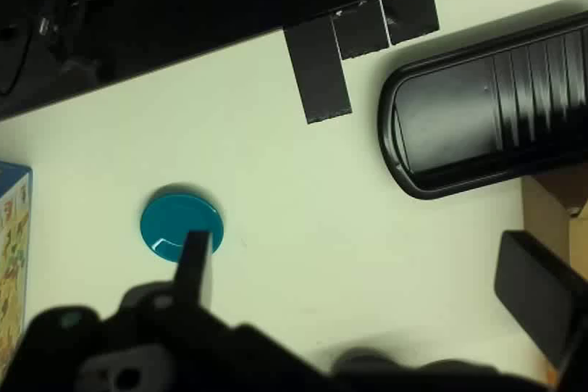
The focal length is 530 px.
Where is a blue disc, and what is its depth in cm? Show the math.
Pixel: (180, 214)
Endpoints: (141, 236), (219, 215)
Size in pixels = sqrt((219 - 141)**2 + (236 - 215)**2) = 81 px
Physical size ~ 9.7 cm
Distance = focal length * physical size / size in pixels = 530 * 9.7 / 81 = 63.5 cm
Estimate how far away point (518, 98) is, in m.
0.552
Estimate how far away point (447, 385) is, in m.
0.093
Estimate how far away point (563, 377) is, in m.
0.086
